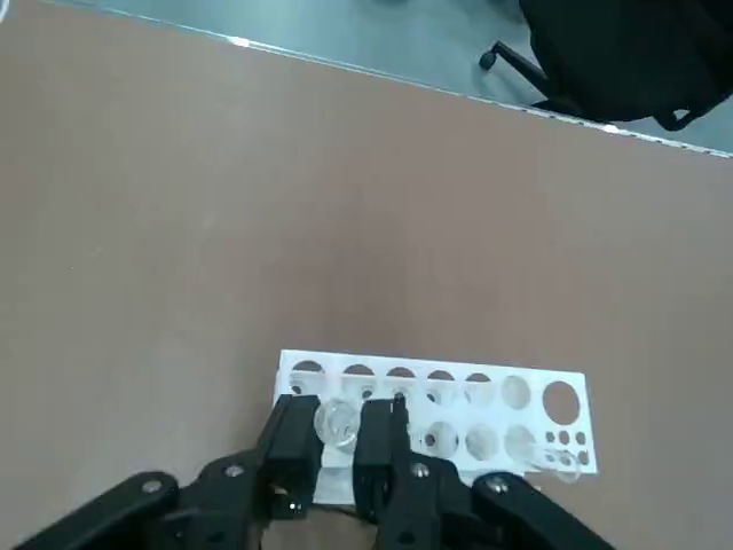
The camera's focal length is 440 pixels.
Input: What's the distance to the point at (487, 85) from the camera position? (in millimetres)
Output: 1582mm
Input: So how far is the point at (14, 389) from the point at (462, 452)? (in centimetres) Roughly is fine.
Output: 32cm
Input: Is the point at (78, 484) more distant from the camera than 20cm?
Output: yes
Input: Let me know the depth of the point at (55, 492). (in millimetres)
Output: 306mm
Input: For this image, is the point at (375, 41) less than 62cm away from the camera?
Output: no
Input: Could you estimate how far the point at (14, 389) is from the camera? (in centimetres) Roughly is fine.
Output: 32cm
